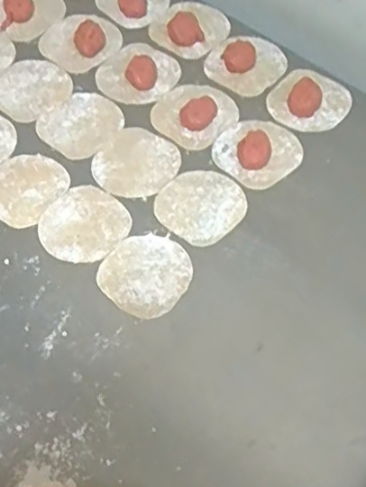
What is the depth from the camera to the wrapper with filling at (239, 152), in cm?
61.6
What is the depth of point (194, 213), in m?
0.59
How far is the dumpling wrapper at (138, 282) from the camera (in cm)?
55.9
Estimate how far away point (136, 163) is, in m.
0.61
